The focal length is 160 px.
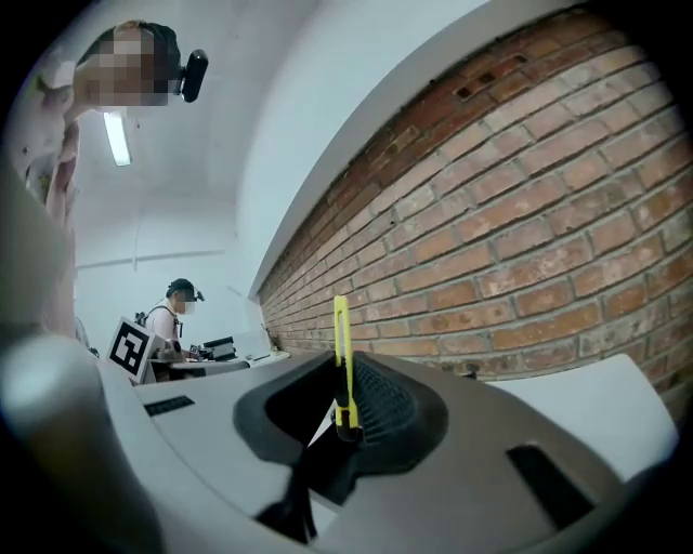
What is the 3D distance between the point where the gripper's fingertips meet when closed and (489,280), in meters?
0.328

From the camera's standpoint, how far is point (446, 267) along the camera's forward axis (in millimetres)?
330

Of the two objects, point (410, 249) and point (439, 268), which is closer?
point (439, 268)

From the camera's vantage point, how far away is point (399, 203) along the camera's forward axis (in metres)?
0.400

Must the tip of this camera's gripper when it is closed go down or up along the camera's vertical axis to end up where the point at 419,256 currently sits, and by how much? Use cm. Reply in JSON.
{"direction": "up", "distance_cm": 9.6}

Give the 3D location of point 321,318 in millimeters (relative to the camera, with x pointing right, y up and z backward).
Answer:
(-134, -211, -761)

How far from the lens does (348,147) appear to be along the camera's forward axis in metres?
0.399

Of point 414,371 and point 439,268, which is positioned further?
point 439,268

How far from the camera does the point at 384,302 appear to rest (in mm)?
470

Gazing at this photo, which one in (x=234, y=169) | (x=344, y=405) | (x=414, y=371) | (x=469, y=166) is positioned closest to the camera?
(x=414, y=371)

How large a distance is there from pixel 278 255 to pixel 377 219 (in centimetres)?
76.5

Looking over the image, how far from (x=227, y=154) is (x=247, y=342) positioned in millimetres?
2218

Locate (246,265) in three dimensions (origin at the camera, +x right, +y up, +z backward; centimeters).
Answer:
(-106.2, 9.5, -152.7)

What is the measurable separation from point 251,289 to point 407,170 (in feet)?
5.561

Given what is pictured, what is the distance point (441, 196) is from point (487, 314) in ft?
0.890

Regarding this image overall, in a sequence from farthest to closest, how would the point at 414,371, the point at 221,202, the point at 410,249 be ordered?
the point at 221,202
the point at 410,249
the point at 414,371

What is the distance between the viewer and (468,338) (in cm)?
29.9

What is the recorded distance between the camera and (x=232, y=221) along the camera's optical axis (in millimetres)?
2064

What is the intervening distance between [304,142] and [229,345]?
1762mm

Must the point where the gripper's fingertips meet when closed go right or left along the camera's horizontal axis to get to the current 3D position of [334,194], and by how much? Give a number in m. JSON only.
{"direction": "left", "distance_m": 0.051}

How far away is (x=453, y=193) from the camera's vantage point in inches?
11.64

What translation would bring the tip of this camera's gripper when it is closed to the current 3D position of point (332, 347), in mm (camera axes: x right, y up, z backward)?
(-66, -282, -603)

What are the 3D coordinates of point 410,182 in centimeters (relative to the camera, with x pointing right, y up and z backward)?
(15.6, 23.3, -36.4)

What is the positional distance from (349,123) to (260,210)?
0.821 metres

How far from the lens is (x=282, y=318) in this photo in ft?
4.072

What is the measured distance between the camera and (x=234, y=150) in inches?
58.80
